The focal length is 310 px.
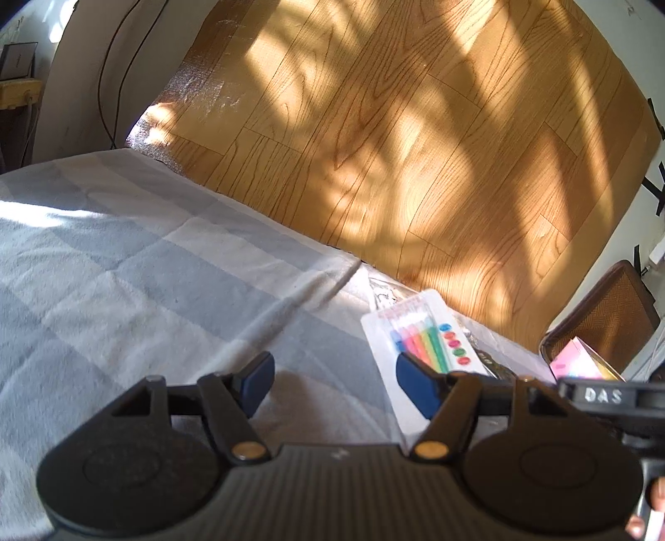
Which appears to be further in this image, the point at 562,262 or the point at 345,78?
the point at 562,262

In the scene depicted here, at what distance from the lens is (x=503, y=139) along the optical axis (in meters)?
0.357

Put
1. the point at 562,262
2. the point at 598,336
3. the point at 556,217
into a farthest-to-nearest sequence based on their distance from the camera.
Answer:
1. the point at 598,336
2. the point at 562,262
3. the point at 556,217

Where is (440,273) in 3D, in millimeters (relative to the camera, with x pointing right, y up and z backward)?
(146, 17, -438)

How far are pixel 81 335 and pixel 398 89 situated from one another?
0.420m

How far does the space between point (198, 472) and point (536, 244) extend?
0.532 metres

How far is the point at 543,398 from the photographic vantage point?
0.073m

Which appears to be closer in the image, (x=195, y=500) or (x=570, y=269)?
(x=195, y=500)

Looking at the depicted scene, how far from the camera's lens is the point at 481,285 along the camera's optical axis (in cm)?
46.5

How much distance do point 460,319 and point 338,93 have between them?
34.7cm

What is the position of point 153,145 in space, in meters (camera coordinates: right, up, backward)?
(-0.244, 0.182, -0.320)

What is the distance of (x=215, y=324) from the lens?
172 mm

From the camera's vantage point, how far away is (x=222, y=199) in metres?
0.322

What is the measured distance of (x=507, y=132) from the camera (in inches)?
13.77

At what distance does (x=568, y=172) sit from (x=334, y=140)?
1.207ft

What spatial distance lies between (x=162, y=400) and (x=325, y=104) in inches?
15.62

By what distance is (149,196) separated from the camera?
0.242 m

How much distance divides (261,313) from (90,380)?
119mm

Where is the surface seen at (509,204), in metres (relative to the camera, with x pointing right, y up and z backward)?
(0.256, 0.122, -0.407)

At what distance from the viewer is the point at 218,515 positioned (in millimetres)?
39

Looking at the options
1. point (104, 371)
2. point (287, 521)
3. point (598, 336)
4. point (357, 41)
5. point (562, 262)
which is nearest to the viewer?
point (287, 521)

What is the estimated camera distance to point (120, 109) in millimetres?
336

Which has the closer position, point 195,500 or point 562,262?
point 195,500
